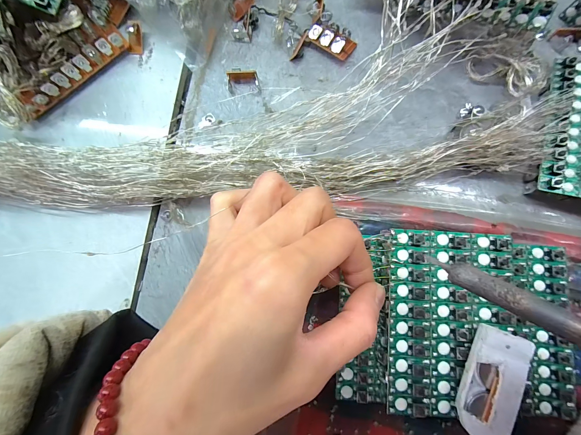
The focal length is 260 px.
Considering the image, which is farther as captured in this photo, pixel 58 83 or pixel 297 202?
pixel 58 83

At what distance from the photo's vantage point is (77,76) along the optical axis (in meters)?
0.183

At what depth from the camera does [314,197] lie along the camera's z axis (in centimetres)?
11.8

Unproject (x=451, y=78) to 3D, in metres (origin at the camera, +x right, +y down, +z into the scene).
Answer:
(0.117, -0.102, 0.187)

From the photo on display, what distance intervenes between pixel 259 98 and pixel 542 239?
21.3cm

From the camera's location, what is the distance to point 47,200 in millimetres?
175

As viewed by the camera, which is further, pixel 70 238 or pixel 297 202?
pixel 70 238

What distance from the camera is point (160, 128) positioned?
0.186m

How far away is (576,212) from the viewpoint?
0.567 ft

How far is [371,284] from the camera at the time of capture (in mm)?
122

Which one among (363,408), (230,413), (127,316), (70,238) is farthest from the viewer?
(70,238)

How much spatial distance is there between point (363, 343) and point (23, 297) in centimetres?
22.7

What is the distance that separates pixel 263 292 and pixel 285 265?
0.011m

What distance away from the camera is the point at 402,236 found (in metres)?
0.141

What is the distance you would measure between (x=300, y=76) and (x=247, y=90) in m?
0.041

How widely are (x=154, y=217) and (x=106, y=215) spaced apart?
33 mm

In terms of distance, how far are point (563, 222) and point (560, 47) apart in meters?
0.127

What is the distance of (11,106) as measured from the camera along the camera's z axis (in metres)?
0.170

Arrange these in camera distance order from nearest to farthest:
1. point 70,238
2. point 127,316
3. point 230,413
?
point 230,413
point 127,316
point 70,238

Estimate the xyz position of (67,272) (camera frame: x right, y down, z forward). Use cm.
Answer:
(-15.4, 3.8, 17.8)

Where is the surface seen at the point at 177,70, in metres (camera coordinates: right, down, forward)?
(-0.083, -0.108, 0.189)

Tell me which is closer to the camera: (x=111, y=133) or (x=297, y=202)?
(x=297, y=202)

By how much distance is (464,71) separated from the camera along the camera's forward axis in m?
0.186
